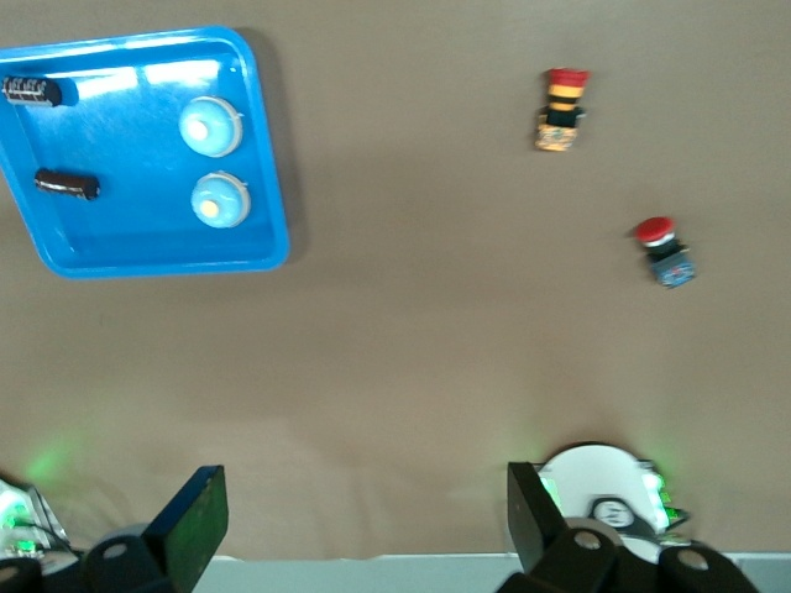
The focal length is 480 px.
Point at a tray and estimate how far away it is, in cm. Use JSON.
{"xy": [127, 87], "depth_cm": 53.1}
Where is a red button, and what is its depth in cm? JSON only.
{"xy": [651, 229], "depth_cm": 52.8}
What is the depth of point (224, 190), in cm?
54.1
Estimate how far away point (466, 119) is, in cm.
51.3
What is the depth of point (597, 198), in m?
0.537
